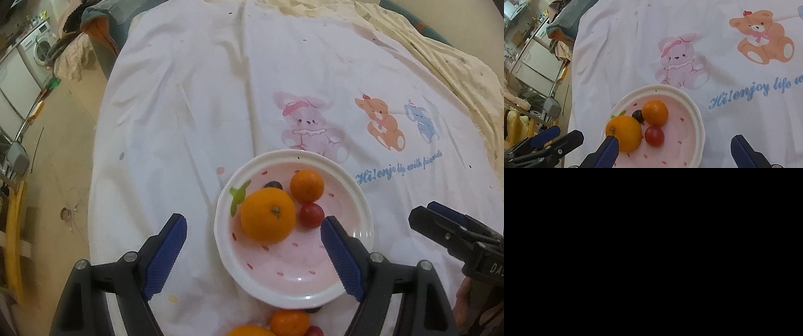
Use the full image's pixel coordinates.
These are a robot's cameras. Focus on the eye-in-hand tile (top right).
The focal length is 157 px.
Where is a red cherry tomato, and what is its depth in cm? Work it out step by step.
Position in the image: (654, 135)
Endpoints: (652, 146), (656, 126)
Size in the image = √((656 − 652)² + (146 − 126)²) = 20 px
True size ≈ 3.2 cm
Distance = focal length × true size ÷ size in the image = 157 × 3.2 ÷ 20 = 25.1 cm
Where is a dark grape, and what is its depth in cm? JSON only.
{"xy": [638, 115], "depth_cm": 27.1}
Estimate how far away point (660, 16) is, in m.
0.389
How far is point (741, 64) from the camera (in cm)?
22.5
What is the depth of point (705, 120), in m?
0.223
